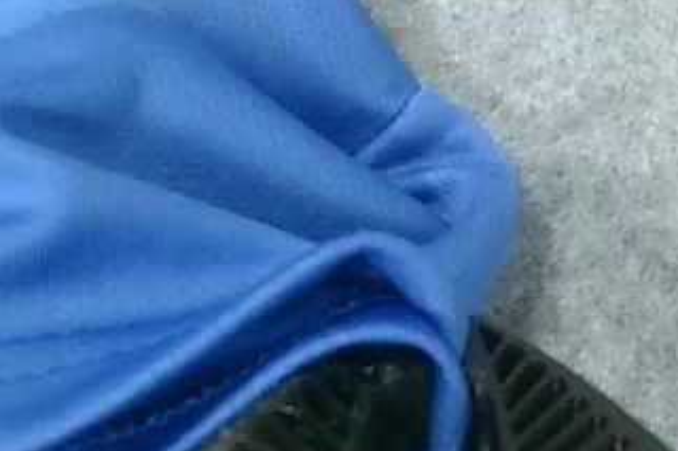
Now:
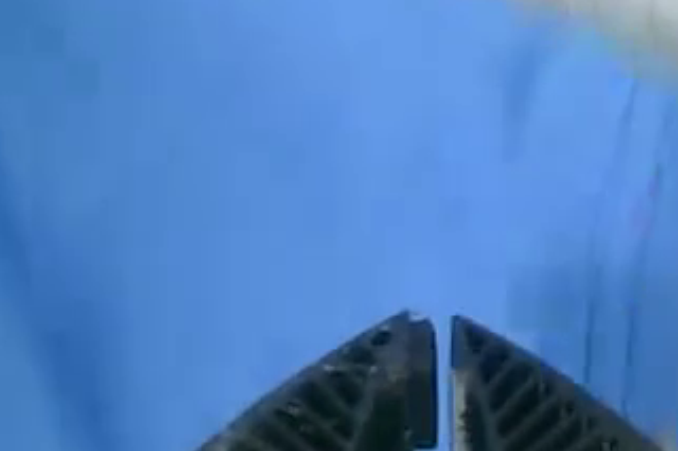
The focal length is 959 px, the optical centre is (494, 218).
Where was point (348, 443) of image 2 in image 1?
on the gripper
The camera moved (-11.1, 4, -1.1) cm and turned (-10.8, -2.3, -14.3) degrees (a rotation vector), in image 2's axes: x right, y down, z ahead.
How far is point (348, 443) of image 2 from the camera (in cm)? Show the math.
In image 1: it moves with the camera, so can't triangulate
Estimated depth ≈ 10.7 cm
